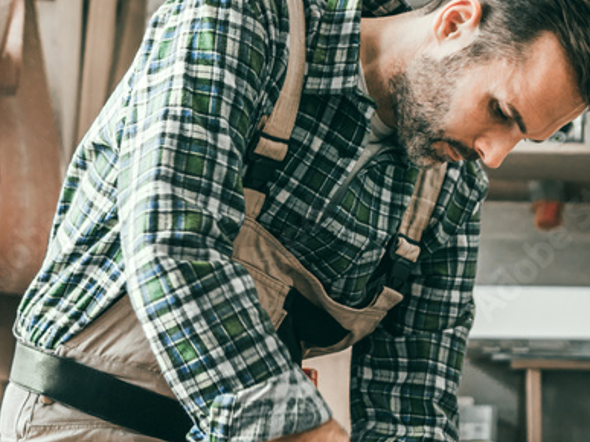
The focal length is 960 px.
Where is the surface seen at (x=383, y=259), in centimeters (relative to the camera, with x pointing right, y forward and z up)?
(12, 131, -5)

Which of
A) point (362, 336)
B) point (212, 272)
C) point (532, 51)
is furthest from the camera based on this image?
point (362, 336)

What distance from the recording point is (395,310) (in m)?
1.38

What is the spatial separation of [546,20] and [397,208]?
12.1 inches

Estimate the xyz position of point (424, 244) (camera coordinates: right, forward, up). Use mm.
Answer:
(188, 1370, -34)

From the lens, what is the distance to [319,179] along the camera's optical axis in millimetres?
1213

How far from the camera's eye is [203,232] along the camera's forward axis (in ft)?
3.17

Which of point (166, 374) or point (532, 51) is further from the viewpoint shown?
point (532, 51)

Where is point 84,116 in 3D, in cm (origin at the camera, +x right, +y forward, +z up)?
(-59, 281, 29)

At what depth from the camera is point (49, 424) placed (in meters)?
1.19

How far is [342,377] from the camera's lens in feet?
8.05

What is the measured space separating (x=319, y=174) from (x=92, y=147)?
279 mm

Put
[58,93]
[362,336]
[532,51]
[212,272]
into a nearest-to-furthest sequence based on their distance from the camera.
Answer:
[212,272]
[532,51]
[362,336]
[58,93]

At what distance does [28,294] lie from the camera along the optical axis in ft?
4.10

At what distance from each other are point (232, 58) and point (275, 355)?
1.08 ft

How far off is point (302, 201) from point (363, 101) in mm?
150

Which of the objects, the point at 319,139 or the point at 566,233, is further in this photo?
the point at 566,233

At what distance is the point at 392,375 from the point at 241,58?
527 mm

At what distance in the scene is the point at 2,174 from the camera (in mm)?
2620

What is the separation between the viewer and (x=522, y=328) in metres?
2.56

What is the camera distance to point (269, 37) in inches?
44.4

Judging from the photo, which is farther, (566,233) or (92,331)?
(566,233)

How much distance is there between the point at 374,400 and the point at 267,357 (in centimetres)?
46
